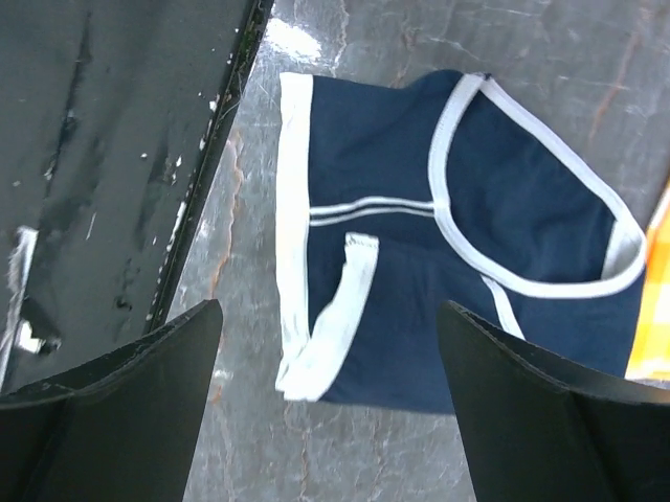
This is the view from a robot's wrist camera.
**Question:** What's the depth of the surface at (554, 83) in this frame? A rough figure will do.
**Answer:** ~8 inches

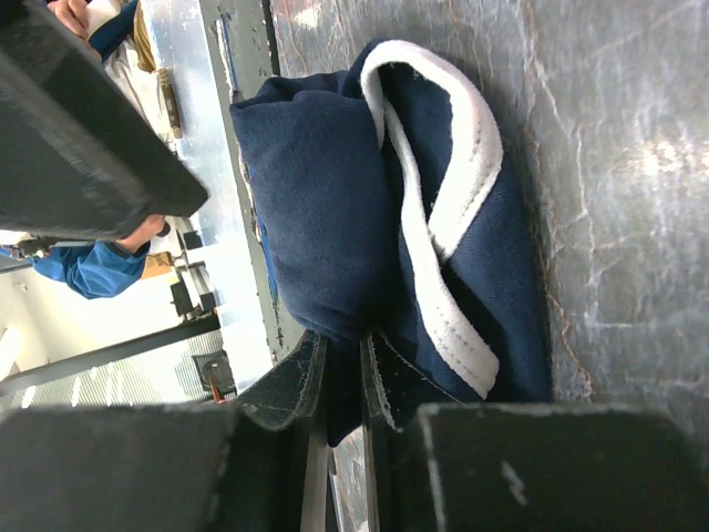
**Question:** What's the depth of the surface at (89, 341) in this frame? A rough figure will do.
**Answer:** ~147 inches

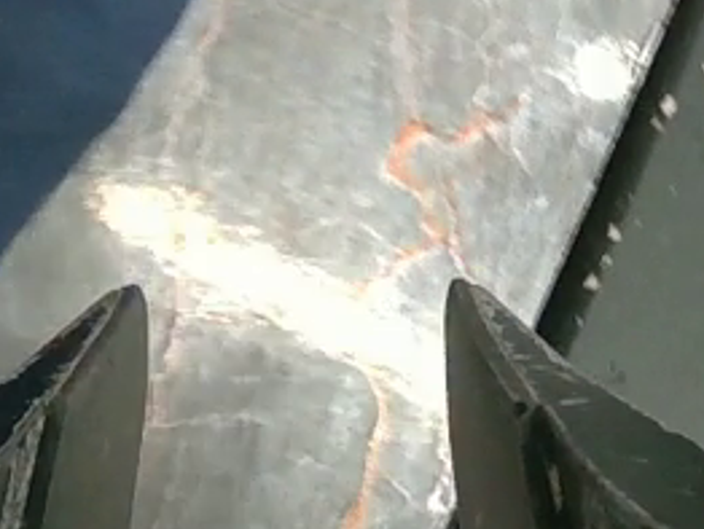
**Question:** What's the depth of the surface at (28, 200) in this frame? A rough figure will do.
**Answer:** ~6 inches

